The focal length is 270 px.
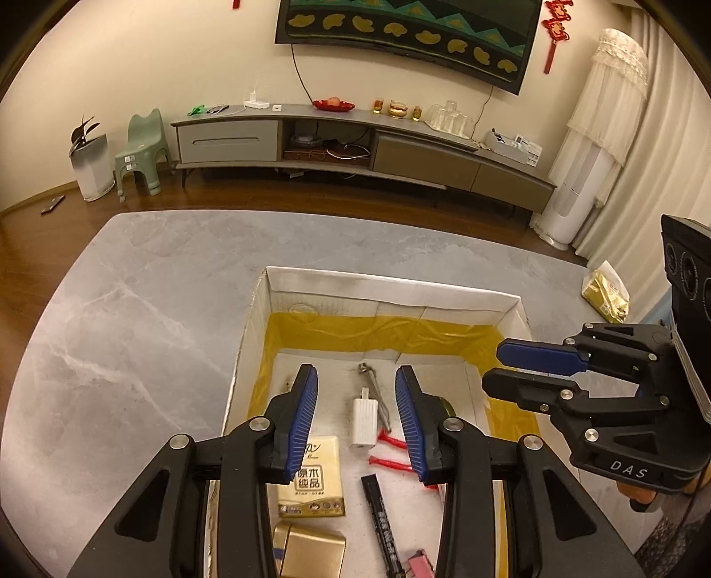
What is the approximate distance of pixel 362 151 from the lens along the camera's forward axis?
1.350m

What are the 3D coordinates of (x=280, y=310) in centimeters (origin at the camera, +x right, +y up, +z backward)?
(-6.2, -0.7, -22.0)

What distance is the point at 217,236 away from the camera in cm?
39.3

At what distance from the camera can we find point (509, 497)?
2.25 inches

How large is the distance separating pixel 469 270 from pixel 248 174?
61.95 inches

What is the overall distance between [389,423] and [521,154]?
184.2 centimetres

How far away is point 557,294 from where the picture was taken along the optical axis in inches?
17.11

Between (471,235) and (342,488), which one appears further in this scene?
(471,235)

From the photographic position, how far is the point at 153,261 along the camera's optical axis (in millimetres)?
339

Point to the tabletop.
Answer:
[133,311]

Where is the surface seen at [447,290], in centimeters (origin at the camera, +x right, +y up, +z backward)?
(7.2, 0.9, -20.6)

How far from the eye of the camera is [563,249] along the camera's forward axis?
1.547m

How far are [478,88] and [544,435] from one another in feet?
5.967

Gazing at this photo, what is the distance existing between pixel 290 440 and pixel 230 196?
156.4cm

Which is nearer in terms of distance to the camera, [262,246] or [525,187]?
[262,246]

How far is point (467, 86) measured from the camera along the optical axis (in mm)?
1159

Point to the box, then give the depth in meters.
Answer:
[470, 303], 0.217 meters

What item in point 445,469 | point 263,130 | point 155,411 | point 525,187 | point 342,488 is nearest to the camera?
point 445,469

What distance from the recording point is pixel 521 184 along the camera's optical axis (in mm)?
1290
